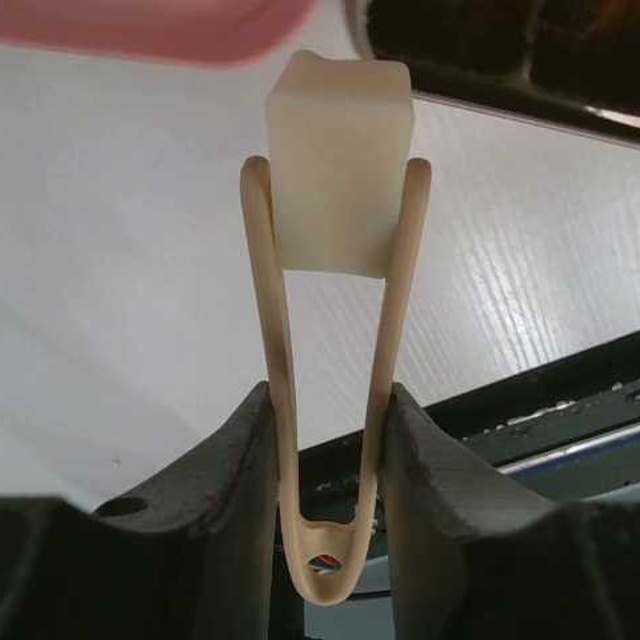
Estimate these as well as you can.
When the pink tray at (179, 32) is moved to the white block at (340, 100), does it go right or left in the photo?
right
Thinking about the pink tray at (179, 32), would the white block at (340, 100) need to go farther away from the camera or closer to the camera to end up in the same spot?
farther
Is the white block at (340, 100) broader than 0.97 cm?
yes
